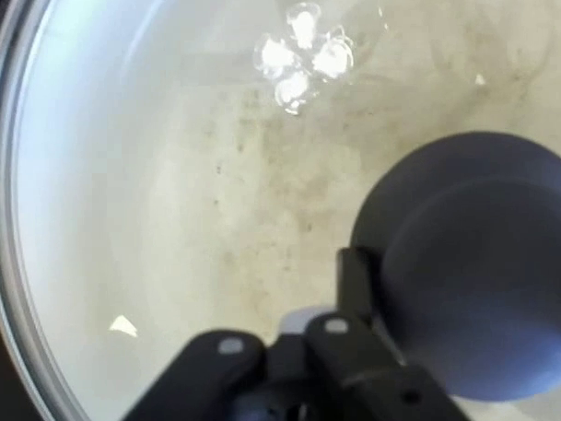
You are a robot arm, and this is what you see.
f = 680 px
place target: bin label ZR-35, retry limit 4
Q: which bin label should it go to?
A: ZR-35
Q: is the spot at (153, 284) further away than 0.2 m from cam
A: yes
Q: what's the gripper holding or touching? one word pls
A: Knob
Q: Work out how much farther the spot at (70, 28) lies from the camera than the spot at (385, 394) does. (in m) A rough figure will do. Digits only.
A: 0.11
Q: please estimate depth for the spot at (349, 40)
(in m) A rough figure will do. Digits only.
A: 0.25
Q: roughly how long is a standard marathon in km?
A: About 42.2 km
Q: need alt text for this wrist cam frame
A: Close-up of a black gripper by a dark round knob over a glossy, stained pale surface with a metallic rim.
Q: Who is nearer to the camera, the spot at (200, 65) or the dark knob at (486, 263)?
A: dark knob at (486, 263)
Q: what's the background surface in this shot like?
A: It's a pale, shiny, rounded surface with brownish stains and a metal-looking rim.
